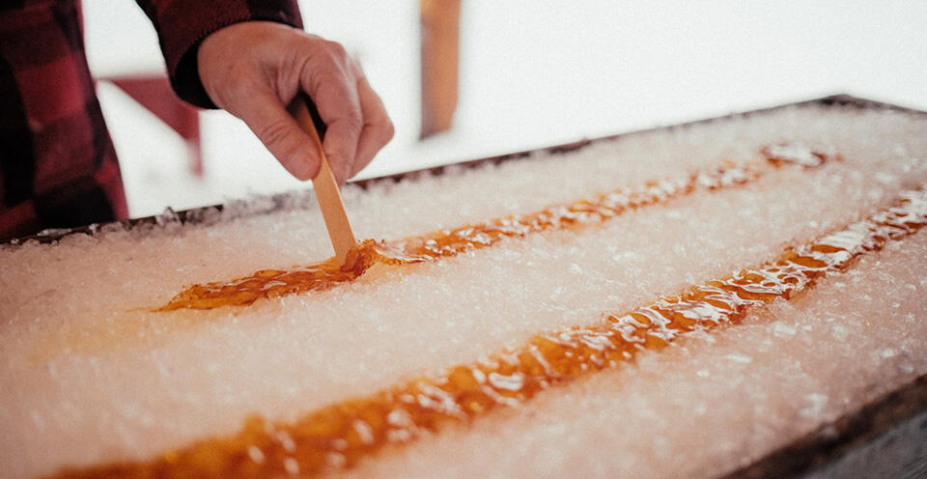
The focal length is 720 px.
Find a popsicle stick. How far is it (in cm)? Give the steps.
Position in the image: (326, 185)
Opposite edges: (299, 97), (344, 261)
Size in the image = sqrt((344 - 299)^2 + (261 - 97)^2) = 170 px
Real size: about 9.5 cm
Depth = focal length * real size / size in the image = 720 * 9.5 / 170 = 40.2 cm
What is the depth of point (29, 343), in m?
0.335
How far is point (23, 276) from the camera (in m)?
0.379
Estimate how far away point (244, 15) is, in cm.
44.6
